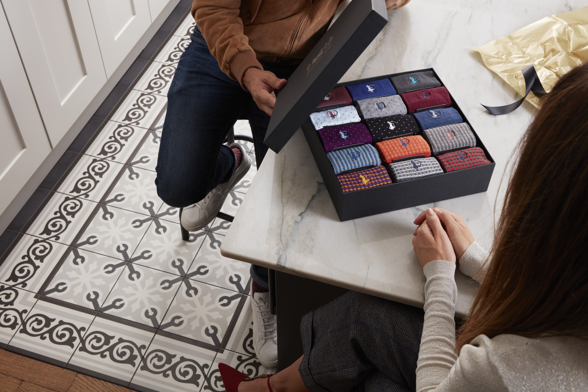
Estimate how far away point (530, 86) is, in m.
1.126
